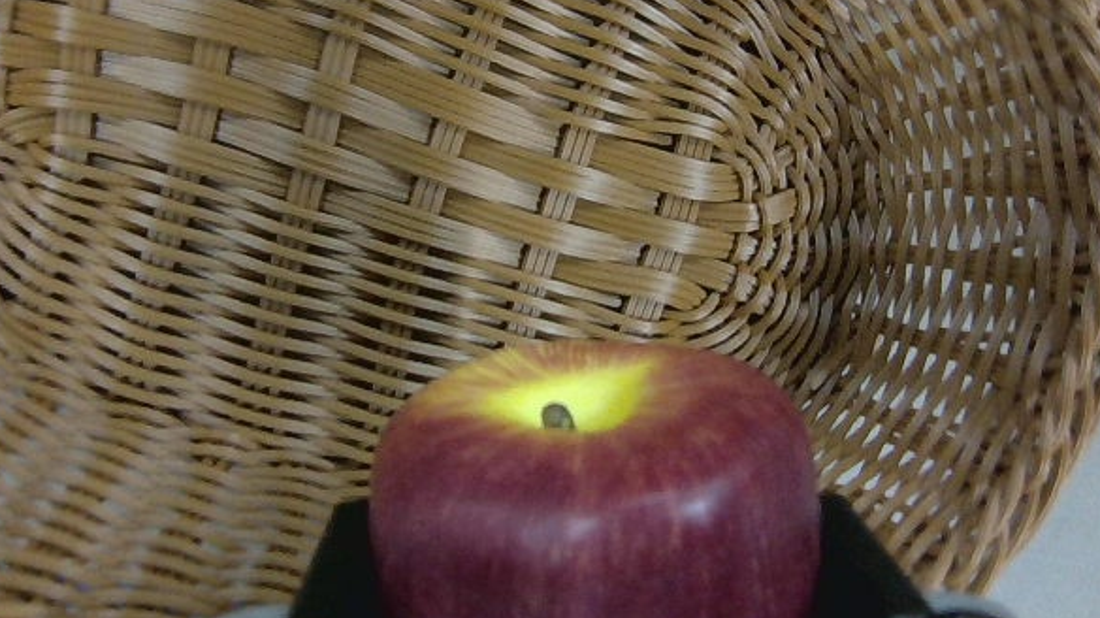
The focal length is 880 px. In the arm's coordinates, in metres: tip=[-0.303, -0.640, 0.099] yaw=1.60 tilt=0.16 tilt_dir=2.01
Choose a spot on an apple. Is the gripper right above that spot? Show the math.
Apple: pixel (596, 505)
Going straight down, the gripper lands at: (517, 408)
Offset right in the image ≈ -0.009 m (as if seen from straight overhead; perspective puts the point's pixel right of the landing spot)
Offset up in the image ≈ 0.023 m (as if seen from straight overhead; perspective puts the point's pixel below the landing spot)
Image right, in the arm's axes = (cos(yaw), sin(yaw)) = (cos(1.60), sin(1.60)) = (-0.029, 1.000)
Image up, in the arm's axes = (-sin(yaw), cos(yaw)) = (-1.000, -0.029)
Move = offset right * image right + offset up * image up = -0.009 * (-0.029, 1.000) + 0.023 * (-1.000, -0.029) = (-0.023, -0.010) m
New position = tip + move = (-0.303, -0.640) + (-0.023, -0.010) = (-0.326, -0.650) m
Distance to move = sqrt((-0.023)^2 + (-0.010)^2) = 0.025 m
Lined up (within 0.02 m)? 0.025 >= 0.02, so no
